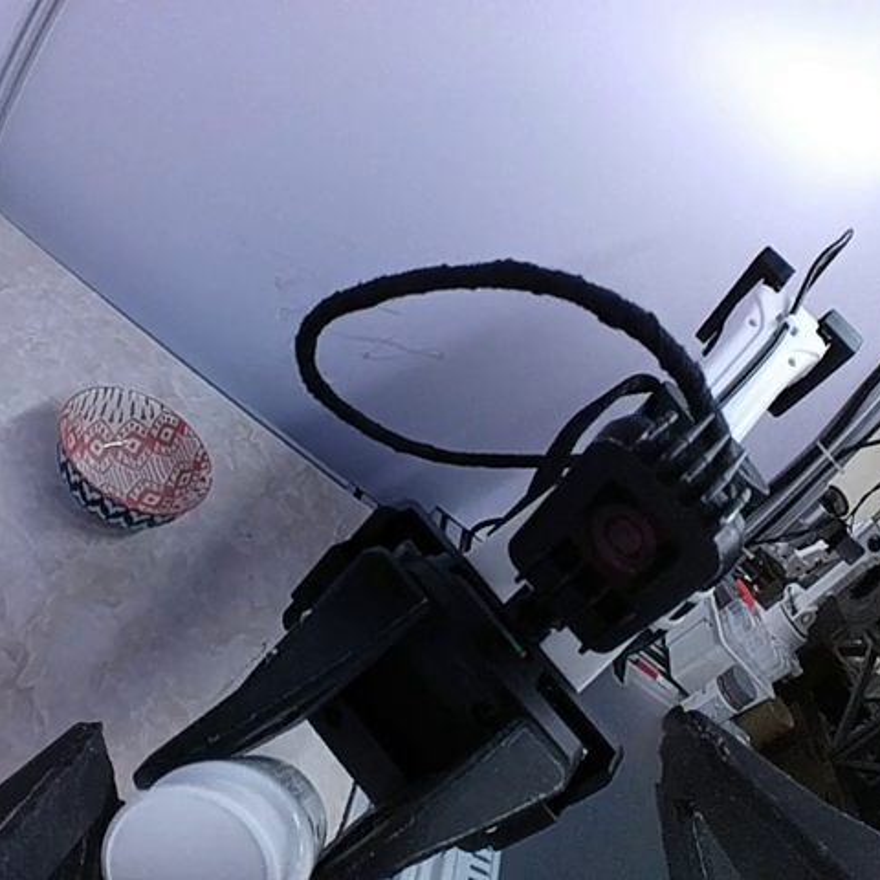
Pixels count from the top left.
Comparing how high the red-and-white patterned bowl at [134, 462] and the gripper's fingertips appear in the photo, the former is higher.
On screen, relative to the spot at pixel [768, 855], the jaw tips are higher.
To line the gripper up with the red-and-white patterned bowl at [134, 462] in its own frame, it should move 18.6 centimetres left and 13.3 centimetres down.
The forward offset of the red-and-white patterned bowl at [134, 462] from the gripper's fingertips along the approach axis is 35.2 centimetres.
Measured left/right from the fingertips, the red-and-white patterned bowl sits 18.6 centimetres left.
